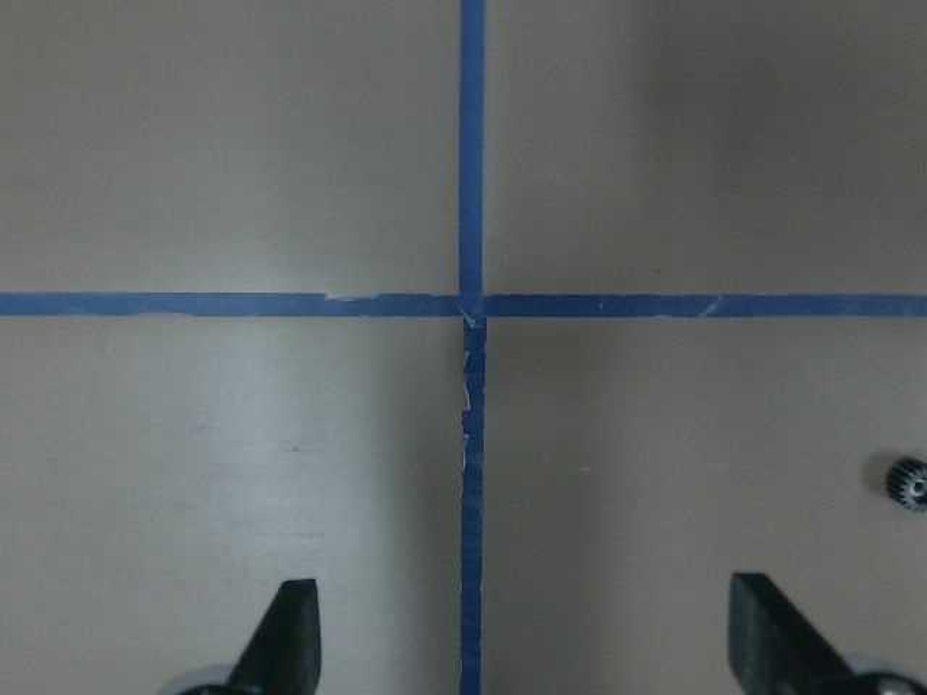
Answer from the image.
In the approach direction, what's the distance between the fingertips and the little bearing gear near <900, 478>? In centimetres, please. Round it. Answer: Roughly 14 cm.
Horizontal alignment with the little bearing gear near <900, 478> requires moving which way, left or right? Answer: Right.
